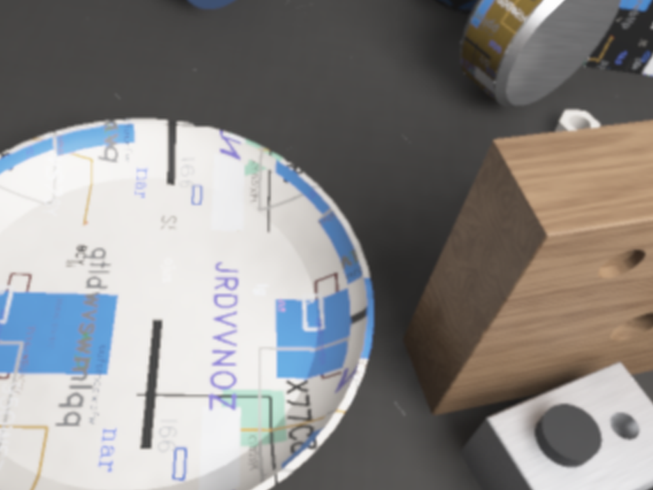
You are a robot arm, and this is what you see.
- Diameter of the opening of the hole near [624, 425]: 11 millimetres
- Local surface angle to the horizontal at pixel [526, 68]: 90°
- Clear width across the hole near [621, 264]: 14 millimetres
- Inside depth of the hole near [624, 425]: 11 millimetres
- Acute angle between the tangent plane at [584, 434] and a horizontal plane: 0°
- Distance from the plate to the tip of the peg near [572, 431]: 7 millimetres
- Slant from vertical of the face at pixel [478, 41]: 2°
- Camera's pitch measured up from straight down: 38°
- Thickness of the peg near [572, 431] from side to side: 21 millimetres
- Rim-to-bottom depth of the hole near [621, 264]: 4 millimetres
